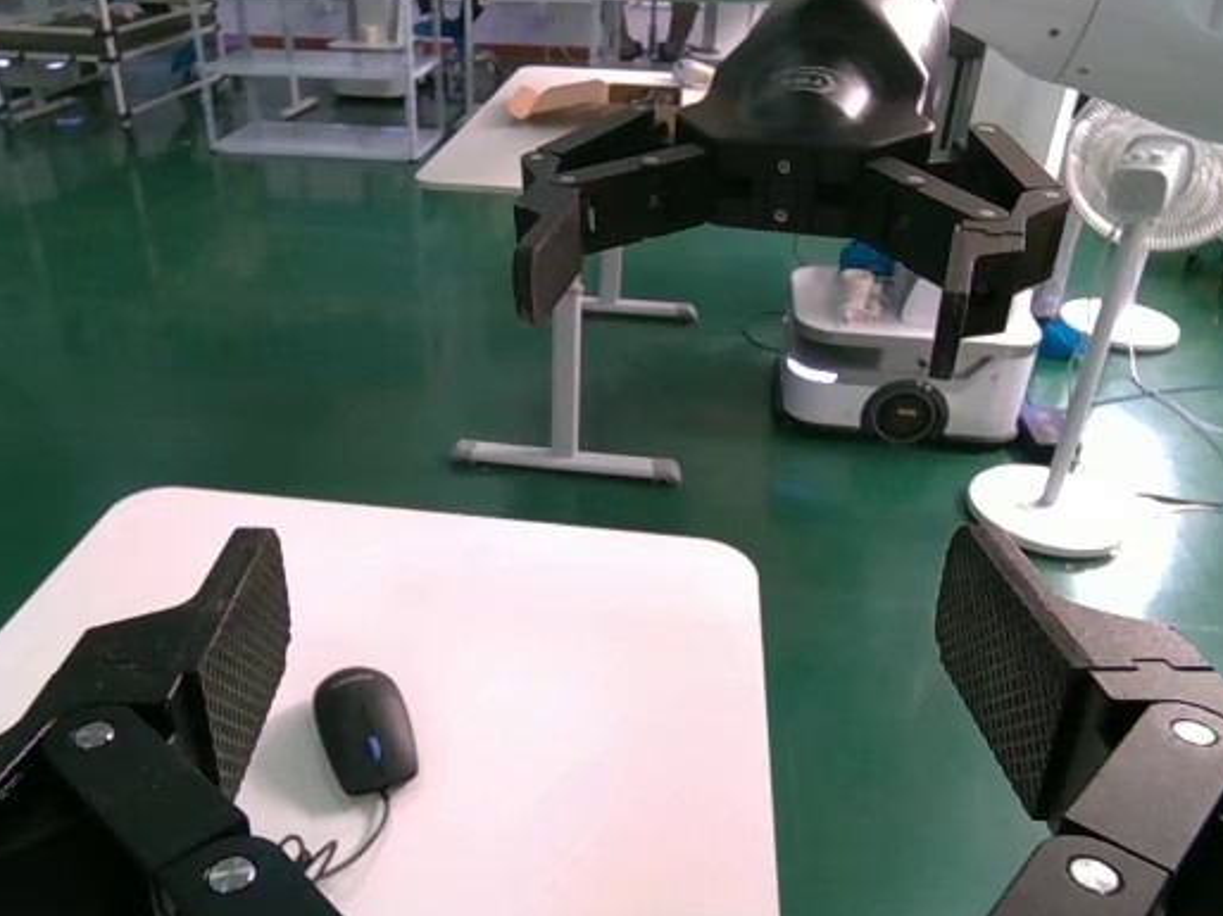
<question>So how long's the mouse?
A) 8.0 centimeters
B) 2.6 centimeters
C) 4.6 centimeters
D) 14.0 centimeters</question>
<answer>A) 8.0 centimeters</answer>
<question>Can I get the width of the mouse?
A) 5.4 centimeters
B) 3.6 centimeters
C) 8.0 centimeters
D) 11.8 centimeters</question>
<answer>A) 5.4 centimeters</answer>
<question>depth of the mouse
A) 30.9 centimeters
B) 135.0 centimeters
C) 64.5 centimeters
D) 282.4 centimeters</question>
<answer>C) 64.5 centimeters</answer>
